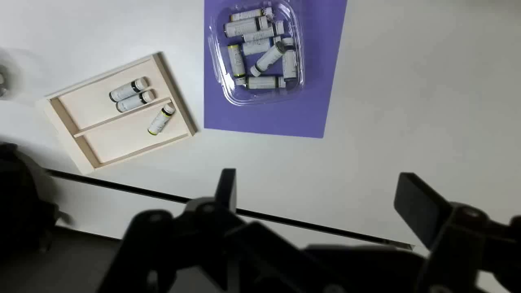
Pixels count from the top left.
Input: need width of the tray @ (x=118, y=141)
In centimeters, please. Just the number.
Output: 18.6
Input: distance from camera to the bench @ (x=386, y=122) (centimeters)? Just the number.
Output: 62.6
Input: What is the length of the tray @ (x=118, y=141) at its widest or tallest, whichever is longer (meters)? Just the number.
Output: 0.286
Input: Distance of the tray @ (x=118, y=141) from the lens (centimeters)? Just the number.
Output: 66.9
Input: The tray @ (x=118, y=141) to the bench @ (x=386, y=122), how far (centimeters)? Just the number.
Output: 58.6
